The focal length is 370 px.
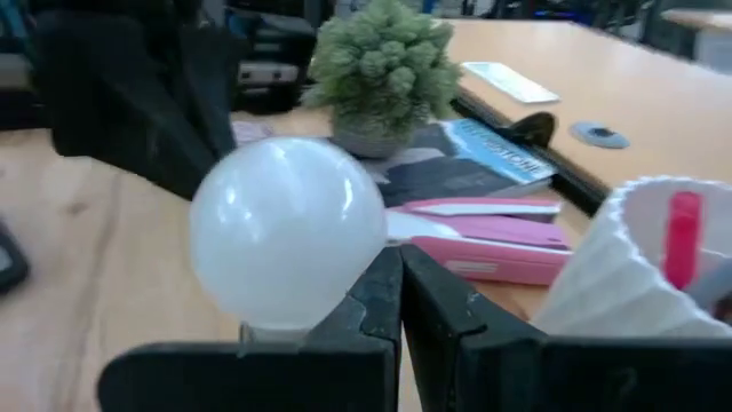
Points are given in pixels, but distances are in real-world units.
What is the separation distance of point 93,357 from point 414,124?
0.280m

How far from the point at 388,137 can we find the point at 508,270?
151mm

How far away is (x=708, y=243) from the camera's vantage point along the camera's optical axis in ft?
0.588

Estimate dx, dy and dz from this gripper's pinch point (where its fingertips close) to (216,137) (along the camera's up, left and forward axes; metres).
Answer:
(0.044, 0.068, 0.033)

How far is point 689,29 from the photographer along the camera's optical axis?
6.411 ft

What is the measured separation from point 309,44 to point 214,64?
0.068m

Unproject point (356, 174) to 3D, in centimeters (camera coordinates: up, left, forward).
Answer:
(0.9, 0.3, 11.9)

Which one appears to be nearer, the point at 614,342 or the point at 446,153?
the point at 614,342

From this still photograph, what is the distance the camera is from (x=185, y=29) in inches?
6.12

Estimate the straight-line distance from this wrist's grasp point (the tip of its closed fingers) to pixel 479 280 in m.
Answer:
0.192

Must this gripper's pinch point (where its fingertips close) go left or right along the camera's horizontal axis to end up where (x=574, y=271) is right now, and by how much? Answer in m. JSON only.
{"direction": "right", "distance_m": 0.084}

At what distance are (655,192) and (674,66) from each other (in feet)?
3.137

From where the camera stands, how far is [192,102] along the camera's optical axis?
0.485 feet

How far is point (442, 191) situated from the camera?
354mm

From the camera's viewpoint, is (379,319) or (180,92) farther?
(180,92)

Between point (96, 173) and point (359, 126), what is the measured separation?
24.7cm

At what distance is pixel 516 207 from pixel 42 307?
339mm

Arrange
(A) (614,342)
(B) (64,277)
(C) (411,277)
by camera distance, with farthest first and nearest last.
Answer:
(B) (64,277), (C) (411,277), (A) (614,342)

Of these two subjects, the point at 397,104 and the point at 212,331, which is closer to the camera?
the point at 212,331

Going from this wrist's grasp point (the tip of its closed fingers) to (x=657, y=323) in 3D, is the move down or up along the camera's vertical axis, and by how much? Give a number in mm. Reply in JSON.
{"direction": "down", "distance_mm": 21}

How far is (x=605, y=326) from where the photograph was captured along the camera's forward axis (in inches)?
5.54

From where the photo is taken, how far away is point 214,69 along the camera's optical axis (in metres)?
0.158

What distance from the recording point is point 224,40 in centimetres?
16.2

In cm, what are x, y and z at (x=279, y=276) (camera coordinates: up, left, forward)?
(-1.9, 2.3, 9.9)

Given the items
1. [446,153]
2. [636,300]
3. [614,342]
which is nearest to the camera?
[614,342]

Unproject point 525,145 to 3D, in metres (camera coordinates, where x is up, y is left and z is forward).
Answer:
(0.065, -0.182, 0.422)

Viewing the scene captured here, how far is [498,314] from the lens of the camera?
0.066 m
